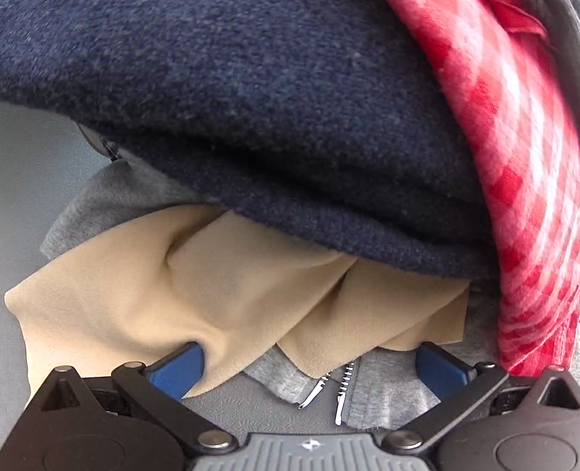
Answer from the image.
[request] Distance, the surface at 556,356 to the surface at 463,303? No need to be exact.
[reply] ~63 mm.
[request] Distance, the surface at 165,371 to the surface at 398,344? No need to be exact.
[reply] ~97 mm.
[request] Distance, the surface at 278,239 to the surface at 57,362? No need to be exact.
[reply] ~147 mm.
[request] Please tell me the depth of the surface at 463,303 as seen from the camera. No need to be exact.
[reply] ~123 mm.
